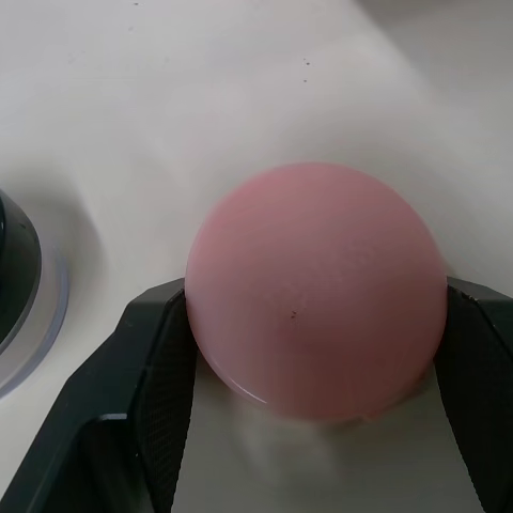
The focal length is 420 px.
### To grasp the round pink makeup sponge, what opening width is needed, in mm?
54 millimetres

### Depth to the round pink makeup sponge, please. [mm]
85 millimetres

